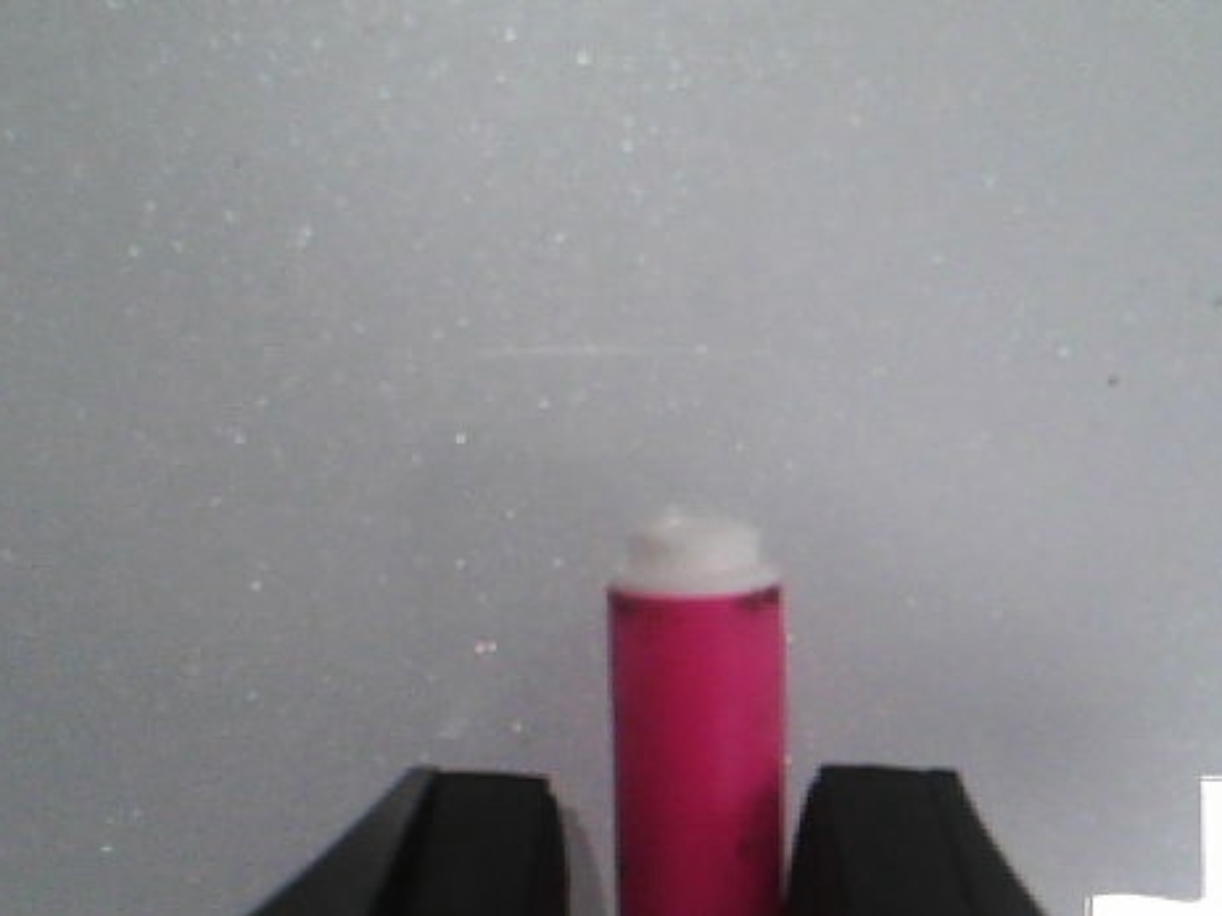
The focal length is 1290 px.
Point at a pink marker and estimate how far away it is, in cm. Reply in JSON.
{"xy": [695, 595], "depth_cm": 11.1}
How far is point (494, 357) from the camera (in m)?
0.124
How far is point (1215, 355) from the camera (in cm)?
12.4
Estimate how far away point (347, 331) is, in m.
0.124
